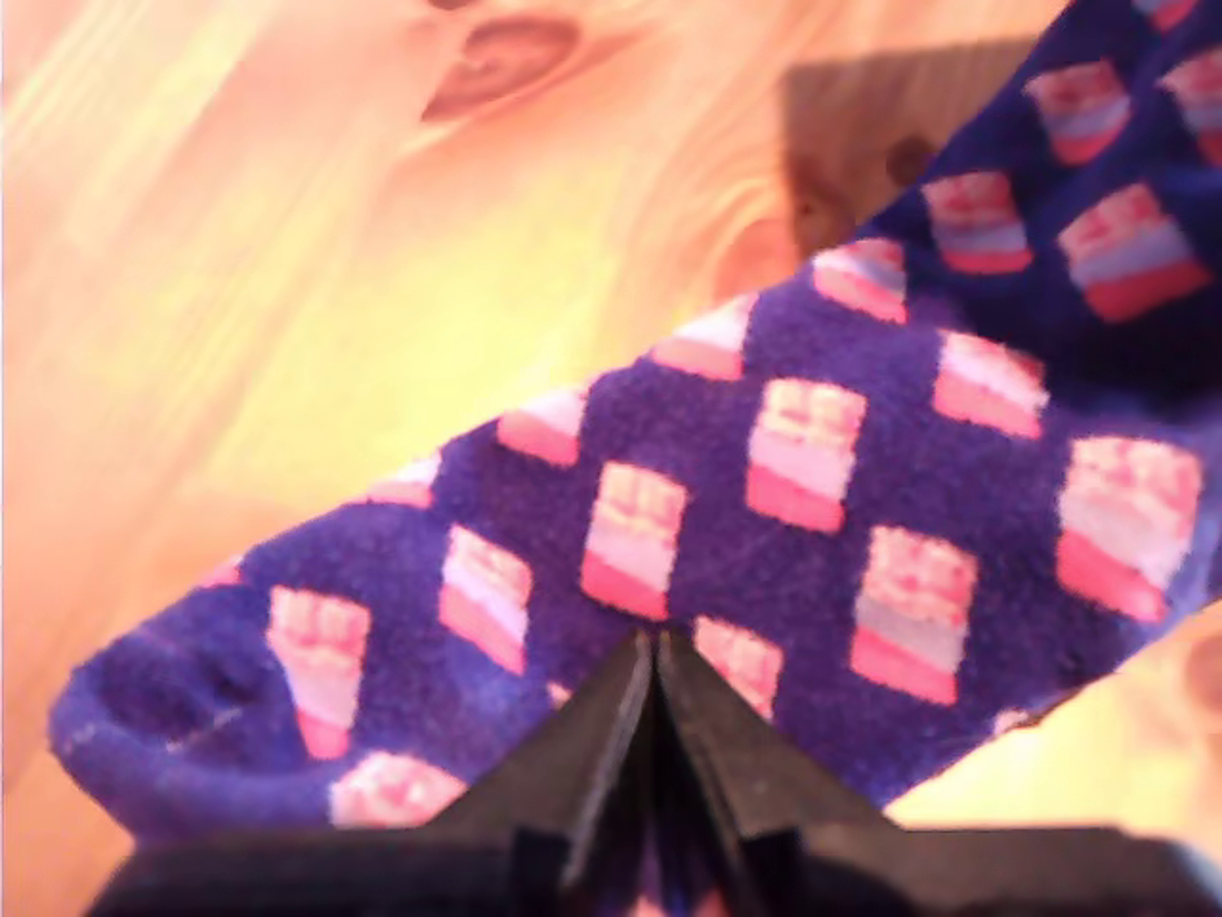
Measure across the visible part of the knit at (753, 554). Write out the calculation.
Physical span ≈ 7.5 cm
Edge pixels: (629, 366), (908, 788)
Span in pixels = √((908 - 629)² + (788 - 366)²) = 506 px
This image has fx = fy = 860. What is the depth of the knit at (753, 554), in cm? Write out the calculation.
Distance from the camera = focal length × physical span / span in pixels = 860 × 7.5 / 506 = 12.7 cm
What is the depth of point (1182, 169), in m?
0.135
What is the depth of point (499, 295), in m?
0.167
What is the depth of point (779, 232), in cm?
16.8
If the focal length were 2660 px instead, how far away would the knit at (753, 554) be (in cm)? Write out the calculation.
Distance from the camera = focal length × physical span / span in pixels = 2660 × 7.5 / 506 = 39.4 cm
